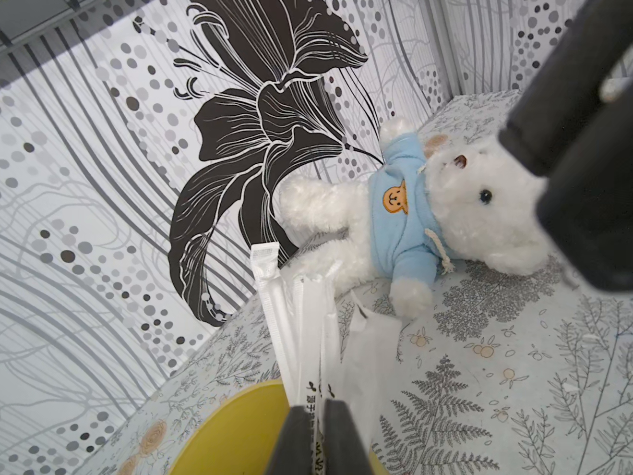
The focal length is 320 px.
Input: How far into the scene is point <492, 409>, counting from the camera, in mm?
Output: The depth is 266 mm.
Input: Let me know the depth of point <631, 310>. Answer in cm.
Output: Maybe 27.0 cm.
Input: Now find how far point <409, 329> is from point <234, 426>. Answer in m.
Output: Around 0.222 m, point to point.
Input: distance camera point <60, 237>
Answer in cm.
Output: It's roughly 40.6 cm from the lens.
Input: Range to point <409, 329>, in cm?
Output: Somewhere near 35.4 cm.
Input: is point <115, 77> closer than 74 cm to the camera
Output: Yes
